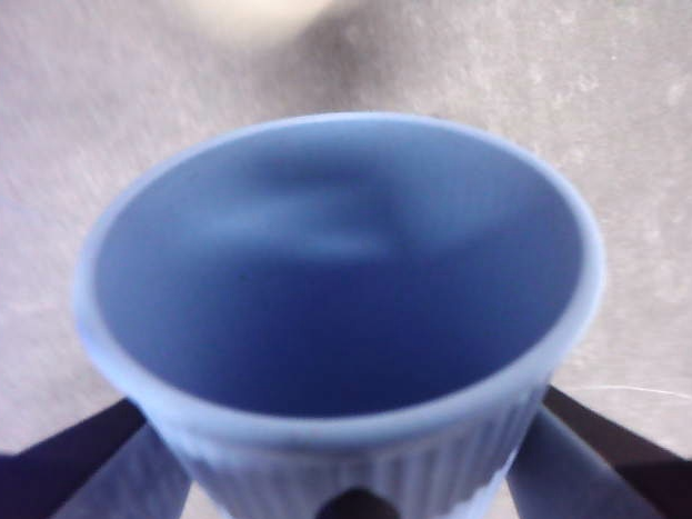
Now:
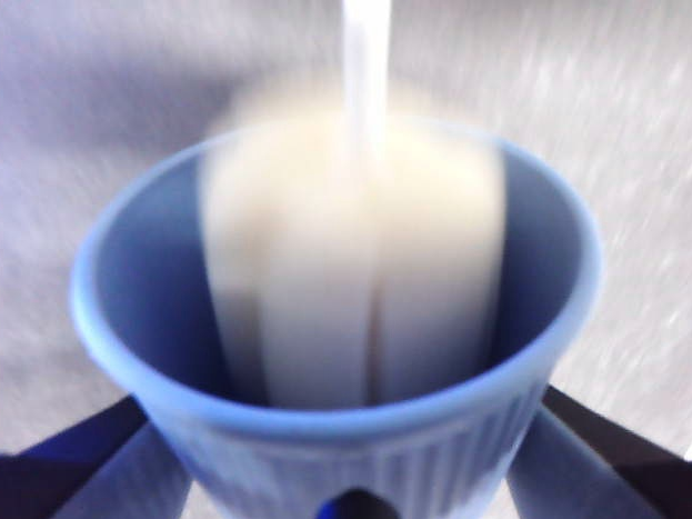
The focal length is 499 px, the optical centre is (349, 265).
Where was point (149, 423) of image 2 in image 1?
on the gripper
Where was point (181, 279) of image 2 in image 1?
moved
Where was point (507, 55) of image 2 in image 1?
out of view
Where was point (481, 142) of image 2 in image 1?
moved
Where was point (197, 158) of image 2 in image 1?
moved
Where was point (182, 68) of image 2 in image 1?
out of view
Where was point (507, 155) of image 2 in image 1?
moved
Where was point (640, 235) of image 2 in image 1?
[626, 67]
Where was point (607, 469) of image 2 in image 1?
on the gripper
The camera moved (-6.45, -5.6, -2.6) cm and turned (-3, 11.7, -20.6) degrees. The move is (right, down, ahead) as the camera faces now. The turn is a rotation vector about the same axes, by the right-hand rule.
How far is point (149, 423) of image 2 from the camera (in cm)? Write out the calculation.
Match in image 1: it moves with the camera, so can't triangulate
Estimated depth: about 8.1 cm
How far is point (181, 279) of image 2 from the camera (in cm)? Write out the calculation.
Match in image 1: it moved, so can't triangulate
Estimated depth: about 11.0 cm
